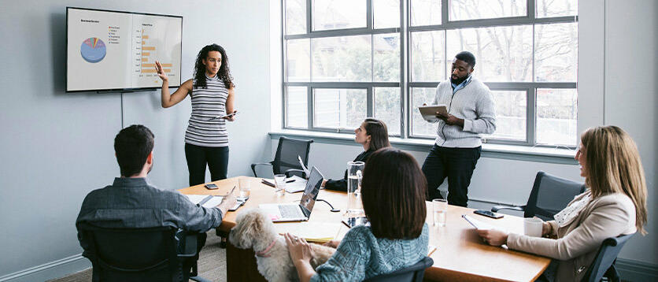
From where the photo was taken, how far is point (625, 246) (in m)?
3.63

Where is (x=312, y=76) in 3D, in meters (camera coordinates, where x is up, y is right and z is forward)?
(0.69, -0.18, 5.62)

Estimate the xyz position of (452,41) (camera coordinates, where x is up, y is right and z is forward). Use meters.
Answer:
(0.87, 1.08, 4.57)

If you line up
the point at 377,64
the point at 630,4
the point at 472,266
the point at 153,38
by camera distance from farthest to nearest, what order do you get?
the point at 377,64
the point at 153,38
the point at 630,4
the point at 472,266

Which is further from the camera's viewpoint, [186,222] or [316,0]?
[316,0]

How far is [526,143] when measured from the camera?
4285mm

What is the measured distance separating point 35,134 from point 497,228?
308 cm

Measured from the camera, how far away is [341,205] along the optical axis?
9.25 ft

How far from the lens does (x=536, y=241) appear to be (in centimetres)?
201

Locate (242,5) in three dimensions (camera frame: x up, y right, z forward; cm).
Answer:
(135, -86, 519)

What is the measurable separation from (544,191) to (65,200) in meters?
3.25

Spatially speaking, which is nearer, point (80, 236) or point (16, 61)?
point (80, 236)

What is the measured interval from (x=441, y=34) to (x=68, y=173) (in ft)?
10.6

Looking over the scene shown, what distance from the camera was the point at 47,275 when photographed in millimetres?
3699

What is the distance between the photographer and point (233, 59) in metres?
5.08

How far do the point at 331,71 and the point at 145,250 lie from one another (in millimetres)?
3707

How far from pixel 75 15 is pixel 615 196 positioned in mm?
3496

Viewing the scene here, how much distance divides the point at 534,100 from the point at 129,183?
3.30 metres

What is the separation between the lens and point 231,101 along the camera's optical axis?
4.41m

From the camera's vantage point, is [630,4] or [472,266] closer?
[472,266]

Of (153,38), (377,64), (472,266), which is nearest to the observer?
(472,266)

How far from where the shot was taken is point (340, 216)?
8.61 feet

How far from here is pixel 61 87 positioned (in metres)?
3.73
